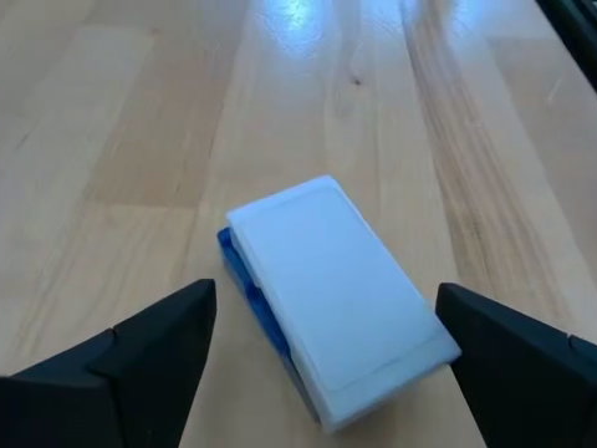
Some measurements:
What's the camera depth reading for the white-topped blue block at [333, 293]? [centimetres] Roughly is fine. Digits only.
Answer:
10
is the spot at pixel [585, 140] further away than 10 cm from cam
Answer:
yes
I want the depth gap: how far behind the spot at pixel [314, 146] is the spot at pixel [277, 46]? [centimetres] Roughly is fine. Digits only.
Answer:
5
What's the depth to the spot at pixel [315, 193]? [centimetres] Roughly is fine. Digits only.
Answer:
12
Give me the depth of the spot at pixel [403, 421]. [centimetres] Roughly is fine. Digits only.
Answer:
11
